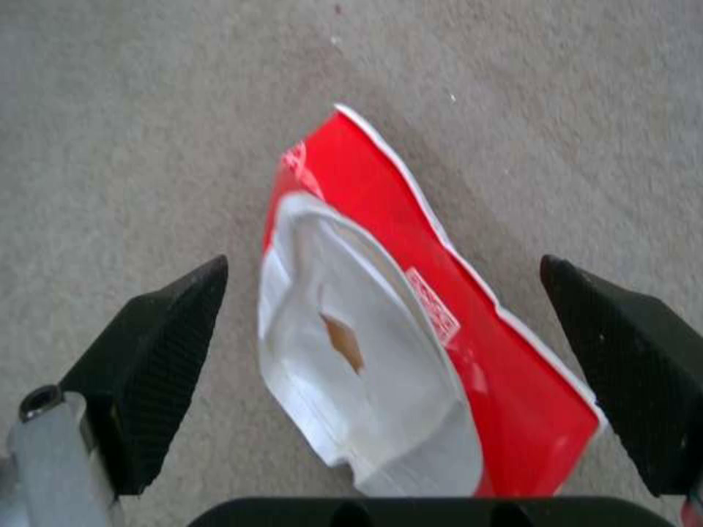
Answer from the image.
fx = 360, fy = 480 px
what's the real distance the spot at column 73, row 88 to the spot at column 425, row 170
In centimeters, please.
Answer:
20.3 cm
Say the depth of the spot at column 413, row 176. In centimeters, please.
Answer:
19.1 cm
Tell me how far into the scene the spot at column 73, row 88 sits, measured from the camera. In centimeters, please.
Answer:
20.4 cm
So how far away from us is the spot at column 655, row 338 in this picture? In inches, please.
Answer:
3.1 in
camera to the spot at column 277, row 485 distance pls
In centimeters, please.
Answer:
16.1 cm
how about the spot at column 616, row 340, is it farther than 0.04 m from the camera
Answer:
Yes
